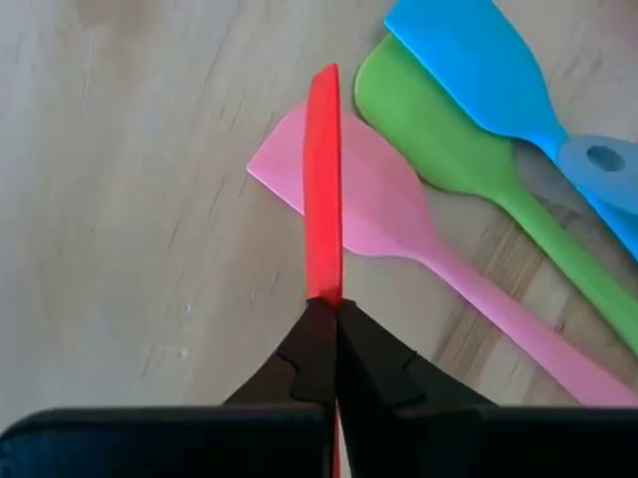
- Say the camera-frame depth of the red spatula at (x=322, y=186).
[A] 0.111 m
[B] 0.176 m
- A
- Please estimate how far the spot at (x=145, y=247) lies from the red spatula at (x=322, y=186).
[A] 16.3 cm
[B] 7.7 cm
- B
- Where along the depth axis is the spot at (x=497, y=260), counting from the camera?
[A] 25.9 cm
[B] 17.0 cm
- B
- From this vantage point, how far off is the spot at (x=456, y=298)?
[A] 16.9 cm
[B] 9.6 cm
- A
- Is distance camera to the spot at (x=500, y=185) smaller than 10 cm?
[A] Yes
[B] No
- B
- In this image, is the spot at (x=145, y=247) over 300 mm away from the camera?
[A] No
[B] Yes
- A
